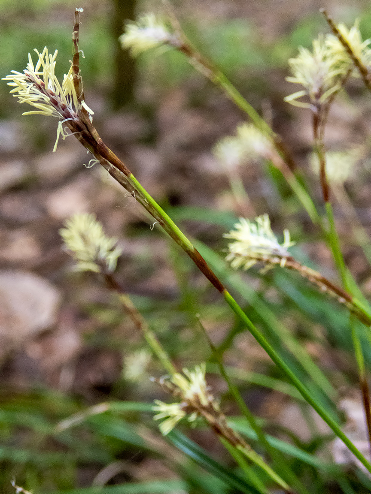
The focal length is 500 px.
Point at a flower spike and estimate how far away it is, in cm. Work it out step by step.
Position in the image: (47, 91)
Opposite edges: (26, 67), (74, 118)
Size in pixels = √((74 − 26)² + (118 − 67)²) = 70 px
Actual size ≈ 1.1 cm
Distance = focal length × actual size ÷ size in pixels = 500 × 1.1 ÷ 70 = 7.9 cm
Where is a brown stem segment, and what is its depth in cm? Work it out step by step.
Position in the image: (77, 58)
Opposite edges: (76, 8), (79, 102)
Size in pixels = √((79 − 76)² + (102 − 8)²) = 94 px
Actual size ≈ 1.4 cm
Distance = focal length × actual size ÷ size in pixels = 500 × 1.4 ÷ 94 = 7.4 cm
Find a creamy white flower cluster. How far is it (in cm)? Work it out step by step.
Position in the image: (256, 243)
Opposite edges: (228, 244), (293, 242)
Size in pixels = √((293 − 228)² + (244 − 242)²) = 65 px
Actual size ≈ 1.4 cm
Distance = focal length × actual size ÷ size in pixels = 500 × 1.4 ÷ 65 = 10.8 cm
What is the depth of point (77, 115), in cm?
7.7
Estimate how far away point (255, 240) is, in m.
0.106
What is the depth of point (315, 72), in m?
0.108
